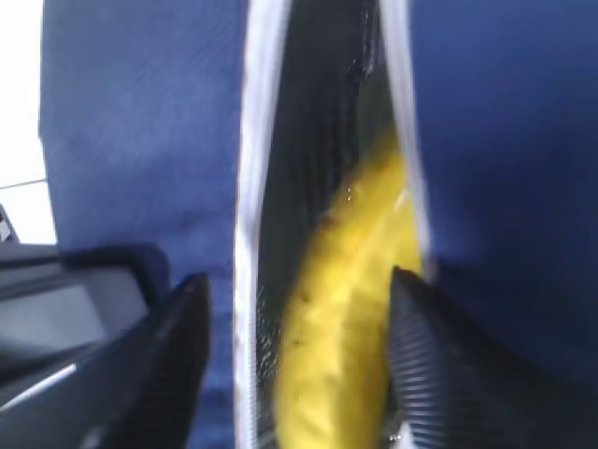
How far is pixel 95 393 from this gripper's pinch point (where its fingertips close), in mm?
60

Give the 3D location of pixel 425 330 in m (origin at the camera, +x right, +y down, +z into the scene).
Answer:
(0.024, 0.024, 0.090)

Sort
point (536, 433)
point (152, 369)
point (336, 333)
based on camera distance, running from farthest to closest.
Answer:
point (336, 333)
point (152, 369)
point (536, 433)

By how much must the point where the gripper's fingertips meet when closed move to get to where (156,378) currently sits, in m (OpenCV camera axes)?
(-0.024, 0.004, -0.042)

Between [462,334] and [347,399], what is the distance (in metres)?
0.044

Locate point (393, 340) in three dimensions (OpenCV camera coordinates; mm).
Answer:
(22, 32, 111)

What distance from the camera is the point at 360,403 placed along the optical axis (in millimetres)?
118

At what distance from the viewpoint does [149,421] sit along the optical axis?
0.076 meters

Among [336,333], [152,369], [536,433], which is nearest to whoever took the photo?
[536,433]

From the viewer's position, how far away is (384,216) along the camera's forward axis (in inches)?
4.43

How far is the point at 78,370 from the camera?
76 mm

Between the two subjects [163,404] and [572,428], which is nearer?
[572,428]

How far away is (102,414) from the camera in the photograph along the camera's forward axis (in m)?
0.063

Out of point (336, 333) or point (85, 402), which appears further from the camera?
point (336, 333)

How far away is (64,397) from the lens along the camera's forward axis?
6.8 cm

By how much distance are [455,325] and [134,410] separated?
5.9 centimetres

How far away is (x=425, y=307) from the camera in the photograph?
0.096m

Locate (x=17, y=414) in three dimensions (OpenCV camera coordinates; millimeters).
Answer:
(-39, 28, 63)

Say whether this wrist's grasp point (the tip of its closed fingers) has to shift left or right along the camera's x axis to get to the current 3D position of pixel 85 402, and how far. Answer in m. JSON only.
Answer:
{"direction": "left", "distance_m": 0.030}

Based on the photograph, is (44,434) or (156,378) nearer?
(44,434)

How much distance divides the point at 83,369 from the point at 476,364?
0.065 meters

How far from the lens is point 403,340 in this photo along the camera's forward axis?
4.09 inches

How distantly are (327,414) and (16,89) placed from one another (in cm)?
58.4

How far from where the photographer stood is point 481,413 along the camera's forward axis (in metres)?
0.065
